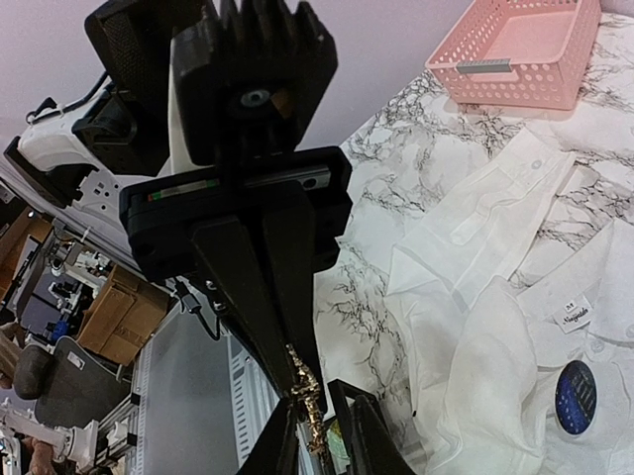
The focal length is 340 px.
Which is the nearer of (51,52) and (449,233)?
(449,233)

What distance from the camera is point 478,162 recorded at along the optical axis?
1.243 feet

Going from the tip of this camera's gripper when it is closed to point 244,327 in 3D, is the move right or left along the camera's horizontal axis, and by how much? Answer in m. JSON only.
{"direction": "left", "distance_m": 0.027}

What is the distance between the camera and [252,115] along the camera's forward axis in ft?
0.260

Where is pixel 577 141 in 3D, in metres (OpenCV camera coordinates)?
(0.286, -0.105, 0.288)

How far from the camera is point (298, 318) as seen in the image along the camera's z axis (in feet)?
0.369

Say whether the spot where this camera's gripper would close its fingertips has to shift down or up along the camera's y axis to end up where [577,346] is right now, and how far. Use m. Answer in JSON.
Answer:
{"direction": "down", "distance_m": 0.031}

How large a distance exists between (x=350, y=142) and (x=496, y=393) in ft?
1.759

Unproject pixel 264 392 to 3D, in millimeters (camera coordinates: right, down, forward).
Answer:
(-75, 218, 434)

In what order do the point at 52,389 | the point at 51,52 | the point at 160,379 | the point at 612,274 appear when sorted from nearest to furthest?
the point at 612,274 → the point at 51,52 → the point at 160,379 → the point at 52,389

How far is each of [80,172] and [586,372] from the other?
1.769ft

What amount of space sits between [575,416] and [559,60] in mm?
329

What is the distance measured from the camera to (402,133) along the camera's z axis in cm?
52.1

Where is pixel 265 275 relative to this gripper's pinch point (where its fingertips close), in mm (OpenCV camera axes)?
(-20, -39, 26)

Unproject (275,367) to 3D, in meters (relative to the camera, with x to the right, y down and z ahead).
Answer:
(-0.014, 0.044, 0.106)

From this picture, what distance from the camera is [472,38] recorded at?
45.0cm

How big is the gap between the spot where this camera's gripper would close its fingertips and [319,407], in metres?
0.008

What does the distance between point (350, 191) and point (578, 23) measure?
1.373ft

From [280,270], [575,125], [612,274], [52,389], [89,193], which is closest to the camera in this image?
[280,270]

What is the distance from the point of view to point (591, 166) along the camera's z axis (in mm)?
263

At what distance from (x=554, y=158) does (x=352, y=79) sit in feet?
1.365

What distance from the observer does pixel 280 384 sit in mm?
104

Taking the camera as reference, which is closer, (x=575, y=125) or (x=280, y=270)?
(x=280, y=270)

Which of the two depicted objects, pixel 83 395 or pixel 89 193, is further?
pixel 83 395

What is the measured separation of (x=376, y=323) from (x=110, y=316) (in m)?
0.743

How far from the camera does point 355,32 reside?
0.547 metres

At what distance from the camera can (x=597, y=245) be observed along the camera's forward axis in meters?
0.224
